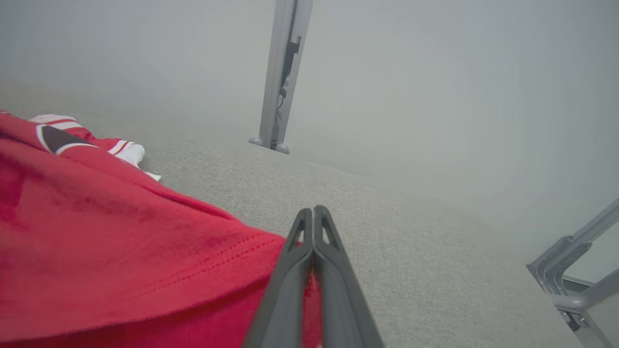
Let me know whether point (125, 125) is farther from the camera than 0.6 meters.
no
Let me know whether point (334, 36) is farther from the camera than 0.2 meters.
yes
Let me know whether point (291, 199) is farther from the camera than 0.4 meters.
no
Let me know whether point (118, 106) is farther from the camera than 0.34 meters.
yes
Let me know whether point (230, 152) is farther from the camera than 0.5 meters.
no
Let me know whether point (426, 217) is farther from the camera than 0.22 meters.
yes
